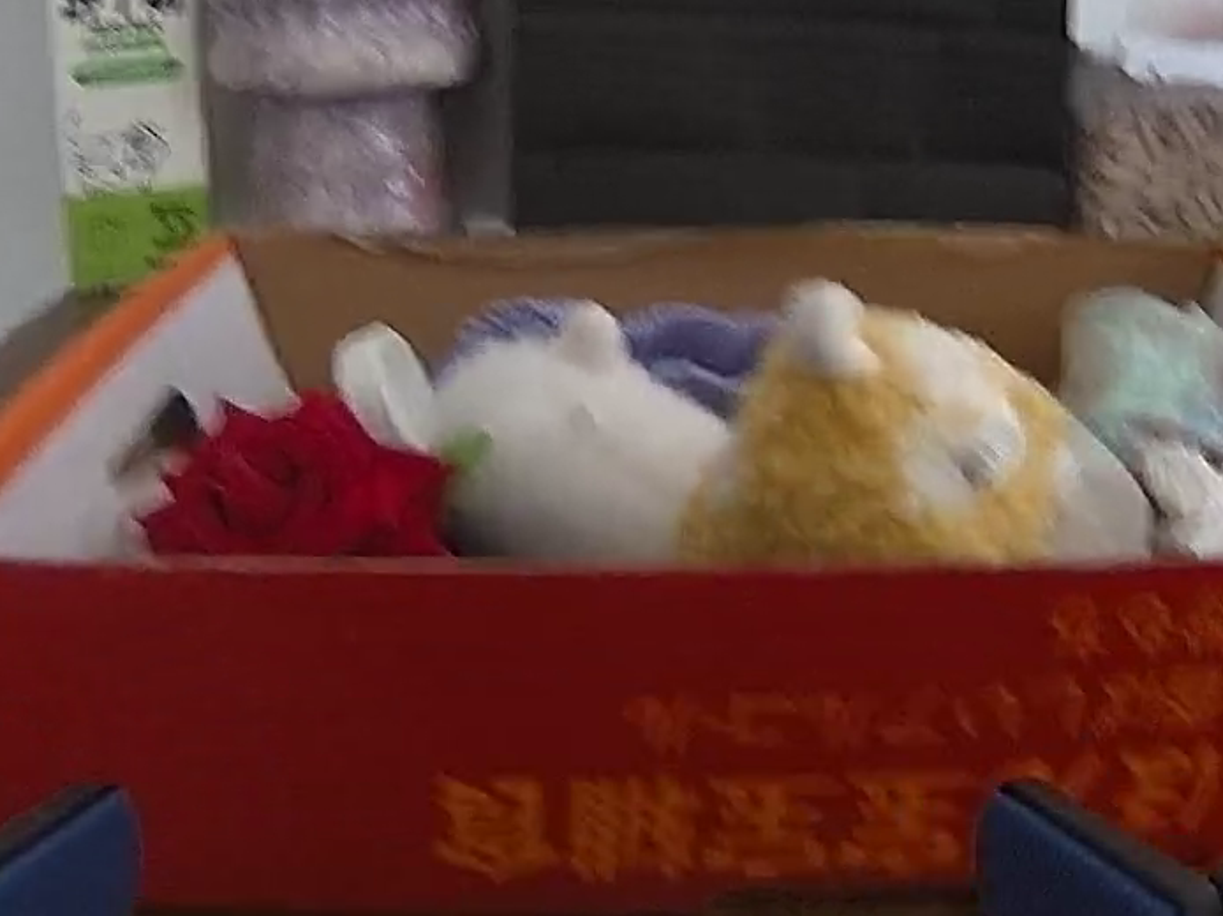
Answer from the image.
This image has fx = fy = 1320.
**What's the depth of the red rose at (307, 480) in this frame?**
It's 0.228 meters away.

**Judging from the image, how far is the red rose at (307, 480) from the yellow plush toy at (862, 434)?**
Best guess: 0.097 meters.

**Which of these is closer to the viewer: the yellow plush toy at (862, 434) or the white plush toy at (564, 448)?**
Pretty sure it's the yellow plush toy.

